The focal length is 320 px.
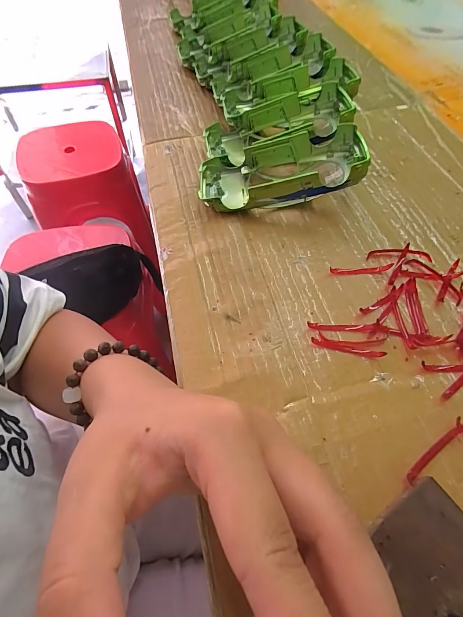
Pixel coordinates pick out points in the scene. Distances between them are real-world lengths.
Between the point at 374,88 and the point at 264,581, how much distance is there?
17.77 inches

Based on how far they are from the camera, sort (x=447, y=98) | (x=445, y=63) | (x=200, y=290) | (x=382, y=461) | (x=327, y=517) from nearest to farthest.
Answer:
(x=327, y=517) → (x=382, y=461) → (x=200, y=290) → (x=447, y=98) → (x=445, y=63)

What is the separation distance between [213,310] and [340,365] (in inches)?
3.51

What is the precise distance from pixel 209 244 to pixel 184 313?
2.45 inches

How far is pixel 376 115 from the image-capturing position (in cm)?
34.0

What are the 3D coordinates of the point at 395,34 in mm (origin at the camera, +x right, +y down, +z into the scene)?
(224, -374, 437)

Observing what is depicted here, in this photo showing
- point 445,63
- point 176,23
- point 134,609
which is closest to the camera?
point 134,609

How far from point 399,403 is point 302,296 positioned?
0.09 m

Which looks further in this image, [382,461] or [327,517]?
[382,461]

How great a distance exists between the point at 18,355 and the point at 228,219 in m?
0.19

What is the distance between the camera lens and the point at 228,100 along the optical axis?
0.33 m

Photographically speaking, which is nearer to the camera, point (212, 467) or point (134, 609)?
point (212, 467)

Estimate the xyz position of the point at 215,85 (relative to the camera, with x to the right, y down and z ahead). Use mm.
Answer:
(-18, -250, 358)

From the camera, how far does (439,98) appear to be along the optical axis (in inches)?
14.02

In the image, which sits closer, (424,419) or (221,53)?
(424,419)

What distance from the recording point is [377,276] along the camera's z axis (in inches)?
9.05

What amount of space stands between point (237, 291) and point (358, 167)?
0.12 metres

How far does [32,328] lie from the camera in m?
0.26

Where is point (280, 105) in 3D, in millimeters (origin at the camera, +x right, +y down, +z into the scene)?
(45, -187, 296)

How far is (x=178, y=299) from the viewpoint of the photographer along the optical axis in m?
0.22

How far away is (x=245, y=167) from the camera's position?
27.8cm

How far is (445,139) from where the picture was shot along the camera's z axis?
0.32 m

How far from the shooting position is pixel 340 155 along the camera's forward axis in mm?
265
